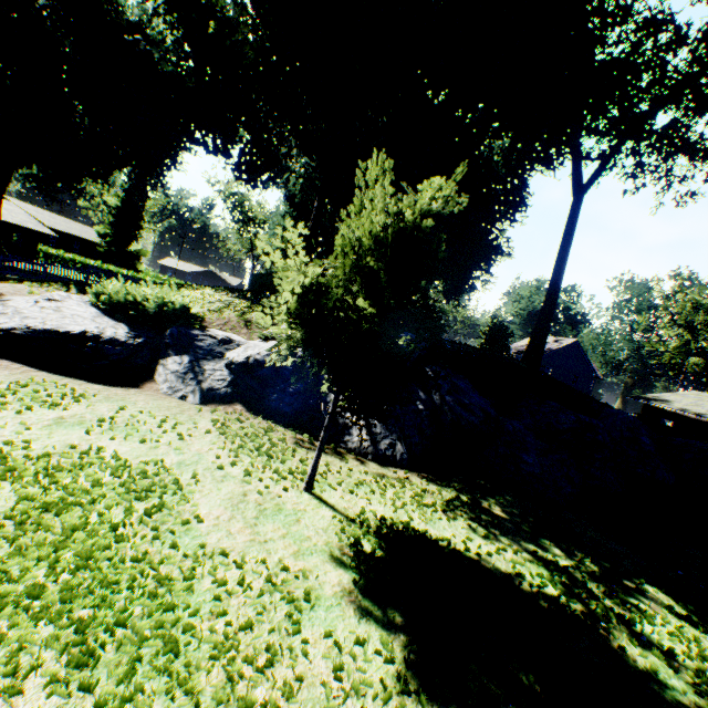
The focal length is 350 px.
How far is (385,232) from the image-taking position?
5.12 metres

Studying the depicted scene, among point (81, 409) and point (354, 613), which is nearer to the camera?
point (354, 613)

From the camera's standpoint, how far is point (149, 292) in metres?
9.70

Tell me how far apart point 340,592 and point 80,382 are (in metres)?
6.79

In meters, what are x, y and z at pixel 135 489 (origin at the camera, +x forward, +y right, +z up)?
(4.34, -2.68, -1.66)

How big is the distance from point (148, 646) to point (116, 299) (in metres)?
8.83

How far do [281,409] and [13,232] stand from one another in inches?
1881

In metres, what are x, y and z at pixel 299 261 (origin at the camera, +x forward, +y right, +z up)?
(4.86, -0.75, 1.27)

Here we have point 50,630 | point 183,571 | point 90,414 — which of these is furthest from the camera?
point 90,414

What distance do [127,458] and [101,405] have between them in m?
2.22

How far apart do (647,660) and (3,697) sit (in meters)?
6.00

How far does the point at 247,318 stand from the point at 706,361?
181 feet

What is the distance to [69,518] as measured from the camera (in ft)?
11.6

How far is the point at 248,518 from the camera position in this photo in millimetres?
4496

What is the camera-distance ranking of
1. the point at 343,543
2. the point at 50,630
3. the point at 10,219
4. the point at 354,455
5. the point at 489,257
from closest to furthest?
1. the point at 50,630
2. the point at 343,543
3. the point at 354,455
4. the point at 489,257
5. the point at 10,219

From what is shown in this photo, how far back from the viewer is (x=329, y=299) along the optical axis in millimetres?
4324

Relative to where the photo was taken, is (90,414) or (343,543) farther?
(90,414)

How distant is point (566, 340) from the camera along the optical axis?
5675cm

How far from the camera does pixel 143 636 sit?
2.64 meters

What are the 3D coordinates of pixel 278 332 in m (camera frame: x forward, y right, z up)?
(4.98, -1.07, 0.30)

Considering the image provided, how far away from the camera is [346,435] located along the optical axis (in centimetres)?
811

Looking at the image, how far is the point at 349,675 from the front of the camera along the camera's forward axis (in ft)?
9.34
